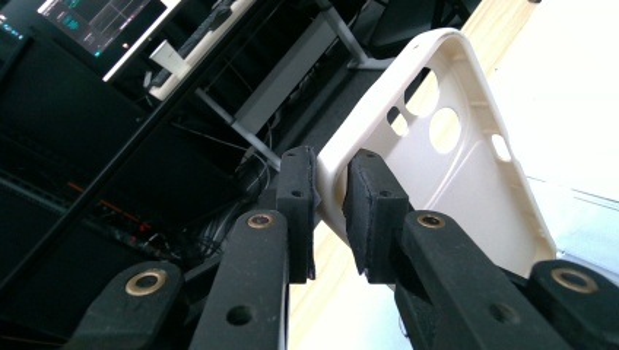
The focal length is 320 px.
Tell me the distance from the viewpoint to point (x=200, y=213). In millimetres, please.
1685 mm

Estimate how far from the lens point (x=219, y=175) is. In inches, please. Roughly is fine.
61 in

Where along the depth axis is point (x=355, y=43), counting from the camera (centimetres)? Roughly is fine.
167 cm

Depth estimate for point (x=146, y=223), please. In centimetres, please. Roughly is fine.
163 cm

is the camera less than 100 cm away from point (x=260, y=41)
no

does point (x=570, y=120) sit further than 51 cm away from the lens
no

